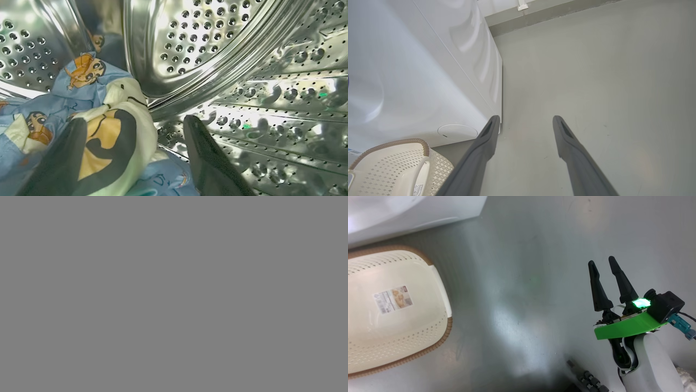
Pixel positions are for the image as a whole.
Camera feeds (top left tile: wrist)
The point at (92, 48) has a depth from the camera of 11 inches.
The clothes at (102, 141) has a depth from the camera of 6 inches.
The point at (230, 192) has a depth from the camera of 3 inches.
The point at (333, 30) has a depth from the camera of 10 inches.
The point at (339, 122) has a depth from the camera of 9 inches.
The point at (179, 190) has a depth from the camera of 6 inches.
